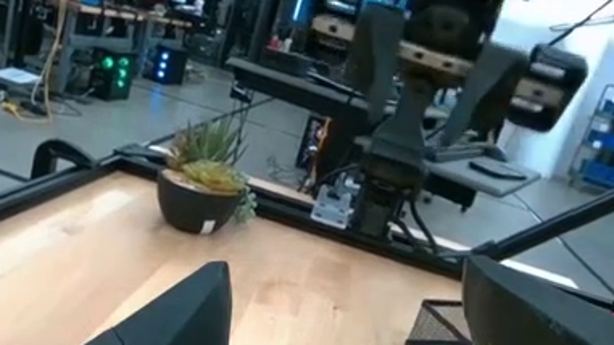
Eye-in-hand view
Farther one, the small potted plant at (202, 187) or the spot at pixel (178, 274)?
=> small potted plant at (202, 187)
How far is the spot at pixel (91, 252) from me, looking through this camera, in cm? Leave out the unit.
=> 48.9
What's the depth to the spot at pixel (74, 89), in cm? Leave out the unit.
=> 424.7
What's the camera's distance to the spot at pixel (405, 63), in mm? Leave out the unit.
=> 348
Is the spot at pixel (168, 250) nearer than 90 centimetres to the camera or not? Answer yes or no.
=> Yes.
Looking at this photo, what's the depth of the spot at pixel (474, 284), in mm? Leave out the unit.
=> 101
